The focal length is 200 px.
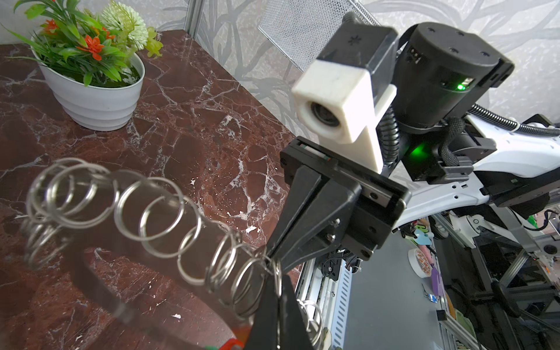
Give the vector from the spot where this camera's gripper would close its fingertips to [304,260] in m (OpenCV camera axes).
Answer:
(0.021, 0.013, 0.061)

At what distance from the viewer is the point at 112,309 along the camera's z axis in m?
0.267

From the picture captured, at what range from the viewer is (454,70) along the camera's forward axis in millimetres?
128

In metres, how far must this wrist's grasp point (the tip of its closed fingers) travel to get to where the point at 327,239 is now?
0.079

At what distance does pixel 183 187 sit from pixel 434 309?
86.6cm

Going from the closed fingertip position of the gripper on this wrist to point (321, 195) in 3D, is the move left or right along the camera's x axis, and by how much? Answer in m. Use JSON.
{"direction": "right", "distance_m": 0.030}

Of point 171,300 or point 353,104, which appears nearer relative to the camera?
point 353,104

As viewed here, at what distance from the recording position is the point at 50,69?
26.5 centimetres

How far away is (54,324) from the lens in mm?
236

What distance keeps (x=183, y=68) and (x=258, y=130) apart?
0.278 metres

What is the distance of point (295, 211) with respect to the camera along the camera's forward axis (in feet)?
0.448

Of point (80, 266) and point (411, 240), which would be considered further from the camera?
point (411, 240)

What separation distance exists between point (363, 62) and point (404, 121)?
4.21 inches

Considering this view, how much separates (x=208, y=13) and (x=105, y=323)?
2.686ft

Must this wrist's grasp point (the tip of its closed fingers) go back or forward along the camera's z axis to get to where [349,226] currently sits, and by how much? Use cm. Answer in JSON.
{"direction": "forward", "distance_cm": 7.2}

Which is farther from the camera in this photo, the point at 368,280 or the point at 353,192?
the point at 368,280

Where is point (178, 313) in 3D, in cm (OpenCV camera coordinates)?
(-15.5, 20.1, 30.3)

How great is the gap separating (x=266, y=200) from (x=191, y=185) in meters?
0.182

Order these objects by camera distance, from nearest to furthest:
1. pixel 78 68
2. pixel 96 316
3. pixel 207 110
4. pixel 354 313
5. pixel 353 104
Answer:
1. pixel 353 104
2. pixel 96 316
3. pixel 78 68
4. pixel 354 313
5. pixel 207 110

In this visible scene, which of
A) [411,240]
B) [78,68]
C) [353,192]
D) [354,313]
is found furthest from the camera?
[411,240]

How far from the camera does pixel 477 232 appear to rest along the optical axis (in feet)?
3.580

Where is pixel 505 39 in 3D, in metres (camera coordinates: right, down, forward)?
(0.524, -0.291, 0.453)

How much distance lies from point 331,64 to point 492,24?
650mm

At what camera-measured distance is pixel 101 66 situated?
285 millimetres

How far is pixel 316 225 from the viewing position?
5.08 inches

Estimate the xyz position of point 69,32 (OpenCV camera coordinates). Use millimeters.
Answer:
(-272, -172, 254)

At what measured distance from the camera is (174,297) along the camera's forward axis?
12.21 inches
